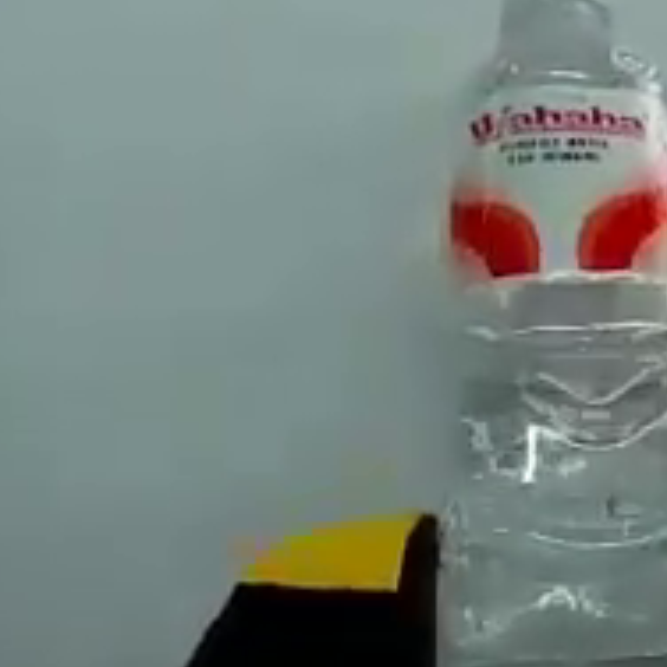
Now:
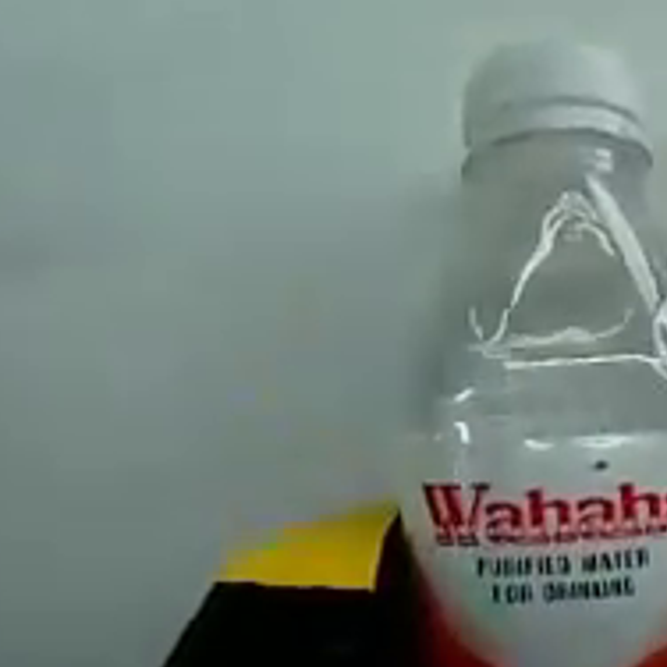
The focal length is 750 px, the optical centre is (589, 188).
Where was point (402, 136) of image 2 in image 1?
[240, 510]
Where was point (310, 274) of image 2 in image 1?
[166, 637]
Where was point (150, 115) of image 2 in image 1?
[23, 469]
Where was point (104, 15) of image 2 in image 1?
out of view
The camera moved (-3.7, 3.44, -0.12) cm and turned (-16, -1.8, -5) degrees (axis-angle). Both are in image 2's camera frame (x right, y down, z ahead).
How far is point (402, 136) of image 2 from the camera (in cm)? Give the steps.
In image 1: (240, 510)
Lens distortion: too large to triangulate
Depth by eye ≈ 16.2 cm
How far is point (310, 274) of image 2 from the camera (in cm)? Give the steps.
In image 1: (166, 637)
Lens distortion: too large to triangulate
Depth by eye ≈ 14.9 cm
